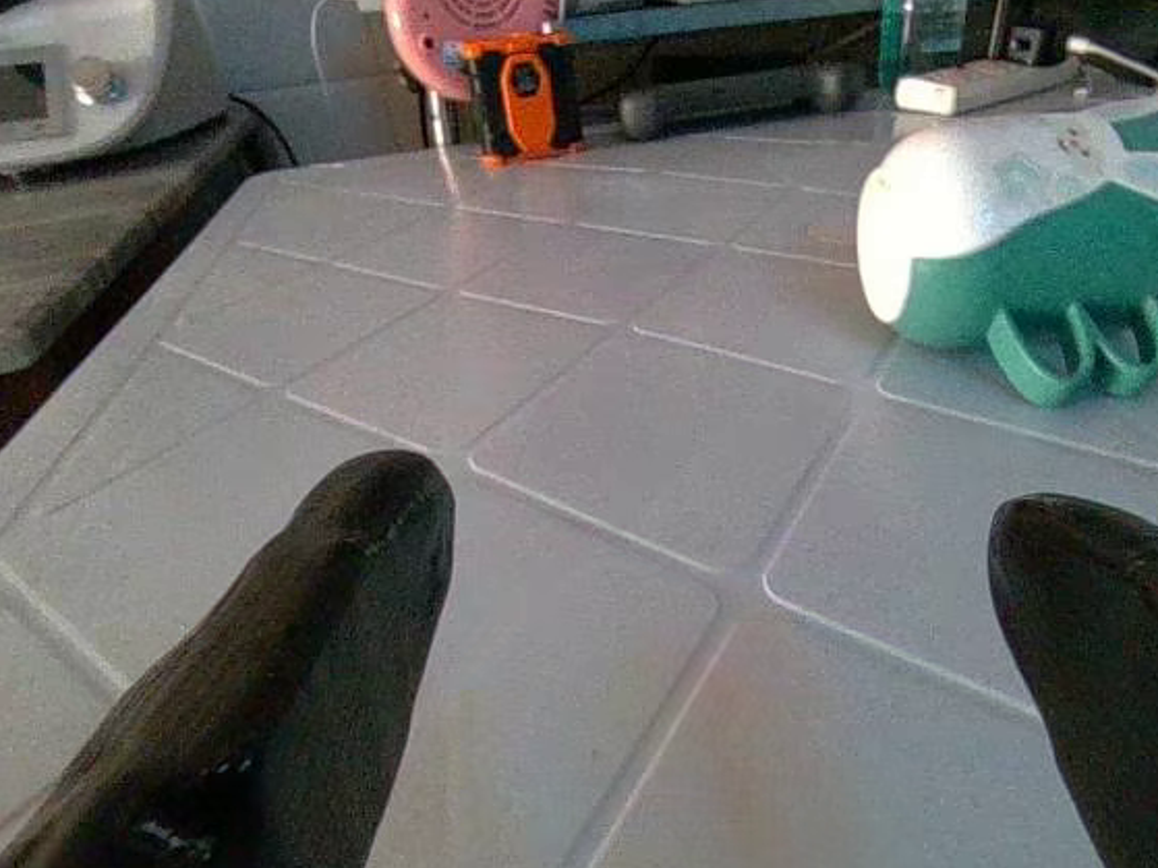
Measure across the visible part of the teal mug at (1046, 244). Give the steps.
Physical size ≈ 9.4 cm
Endpoints: (1034, 117), (1063, 401)
Size in pixels = √((1063 - 1034)² + (401 - 117)²) = 285 px
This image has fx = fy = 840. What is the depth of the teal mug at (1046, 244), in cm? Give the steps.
Distance = focal length × physical size / size in pixels = 840 × 9.4 / 285 = 27.7 cm
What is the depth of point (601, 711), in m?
0.182
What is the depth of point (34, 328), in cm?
41.5
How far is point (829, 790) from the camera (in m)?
0.161
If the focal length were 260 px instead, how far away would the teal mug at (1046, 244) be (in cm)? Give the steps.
Distance = focal length × physical size / size in pixels = 260 × 9.4 / 285 = 8.6 cm
